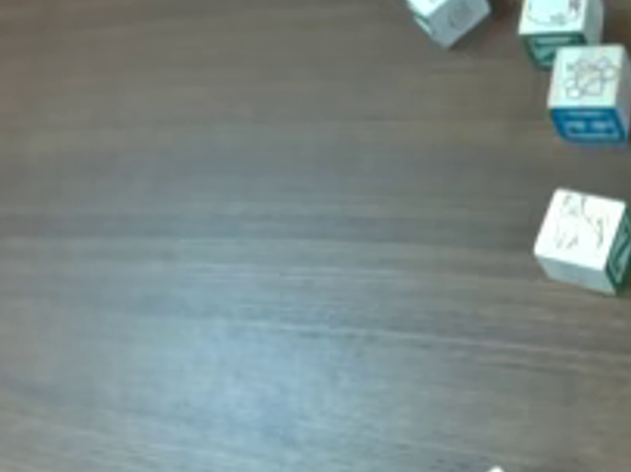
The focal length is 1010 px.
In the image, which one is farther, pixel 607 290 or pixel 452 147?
pixel 452 147

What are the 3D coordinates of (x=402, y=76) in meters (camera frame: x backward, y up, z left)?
(-0.507, 0.080, -0.045)

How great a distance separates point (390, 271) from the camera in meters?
0.465

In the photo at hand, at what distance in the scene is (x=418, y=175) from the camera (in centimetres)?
47.9

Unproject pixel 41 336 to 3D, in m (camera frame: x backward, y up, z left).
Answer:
(-0.543, -0.054, 0.144)

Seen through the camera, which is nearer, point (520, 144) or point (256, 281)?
point (520, 144)

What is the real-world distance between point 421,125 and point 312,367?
0.128 m

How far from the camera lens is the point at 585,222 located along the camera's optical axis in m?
0.398

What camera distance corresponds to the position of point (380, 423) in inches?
17.16

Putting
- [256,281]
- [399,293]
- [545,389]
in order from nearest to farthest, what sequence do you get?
[545,389] → [399,293] → [256,281]

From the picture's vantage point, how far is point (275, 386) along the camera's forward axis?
0.468 m

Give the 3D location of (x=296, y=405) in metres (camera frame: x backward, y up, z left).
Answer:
(-0.458, -0.077, 0.008)

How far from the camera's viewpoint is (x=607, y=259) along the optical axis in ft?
1.278

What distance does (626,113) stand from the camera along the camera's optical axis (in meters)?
0.430

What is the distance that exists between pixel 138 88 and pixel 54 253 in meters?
0.106

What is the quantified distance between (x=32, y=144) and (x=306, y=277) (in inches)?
8.56

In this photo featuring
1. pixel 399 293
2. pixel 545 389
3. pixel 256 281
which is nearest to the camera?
pixel 545 389

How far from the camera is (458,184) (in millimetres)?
467

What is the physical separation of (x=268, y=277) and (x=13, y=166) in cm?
20.2

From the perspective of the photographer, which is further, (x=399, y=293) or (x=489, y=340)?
(x=399, y=293)

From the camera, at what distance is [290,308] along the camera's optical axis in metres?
0.480

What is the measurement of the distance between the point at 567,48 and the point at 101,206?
0.879 feet

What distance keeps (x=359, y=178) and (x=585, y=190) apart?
0.112m
